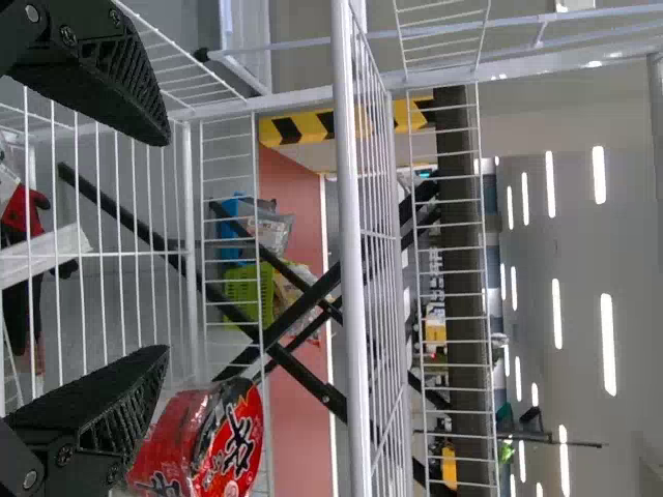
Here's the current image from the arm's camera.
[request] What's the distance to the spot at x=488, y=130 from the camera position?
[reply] About 1548 mm from the camera.
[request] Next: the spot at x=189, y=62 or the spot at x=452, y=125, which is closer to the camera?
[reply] The closer one is the spot at x=452, y=125.
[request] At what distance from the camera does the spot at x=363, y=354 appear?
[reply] Looks like 223 mm.
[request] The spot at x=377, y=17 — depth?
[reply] 1502 mm from the camera.
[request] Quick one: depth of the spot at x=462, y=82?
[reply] Somewhere near 453 mm.
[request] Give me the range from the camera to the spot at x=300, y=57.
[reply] The depth is 1532 mm.
